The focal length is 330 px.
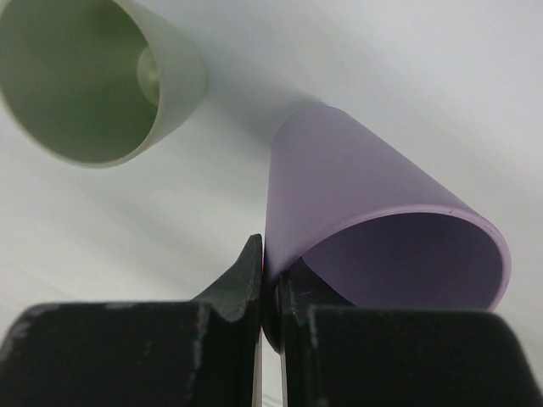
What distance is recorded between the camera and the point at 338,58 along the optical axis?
0.702 ft

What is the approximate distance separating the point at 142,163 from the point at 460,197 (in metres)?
0.240

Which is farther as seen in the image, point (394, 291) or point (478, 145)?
point (478, 145)

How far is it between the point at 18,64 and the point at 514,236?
0.325 meters

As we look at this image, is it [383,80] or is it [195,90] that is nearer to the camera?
[195,90]

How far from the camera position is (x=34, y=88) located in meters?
0.153

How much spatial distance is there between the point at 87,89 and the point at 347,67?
157mm

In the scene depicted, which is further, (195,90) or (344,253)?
(195,90)

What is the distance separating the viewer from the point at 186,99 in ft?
0.564

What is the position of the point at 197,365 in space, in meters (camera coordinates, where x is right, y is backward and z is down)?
(-0.007, -0.032, 0.015)

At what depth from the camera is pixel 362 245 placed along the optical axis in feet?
0.566

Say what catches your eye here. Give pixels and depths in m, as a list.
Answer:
- lavender tumbler [365, 195]: 0.102 m
- sage green tumbler [93, 76]: 0.189 m

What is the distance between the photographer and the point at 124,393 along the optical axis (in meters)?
0.030

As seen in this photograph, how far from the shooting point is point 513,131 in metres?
0.220

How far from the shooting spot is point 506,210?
0.242m

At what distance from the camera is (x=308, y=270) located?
101 millimetres

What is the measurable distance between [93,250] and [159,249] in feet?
0.203

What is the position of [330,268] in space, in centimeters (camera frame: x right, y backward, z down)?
(2.7, -16.3, 3.1)
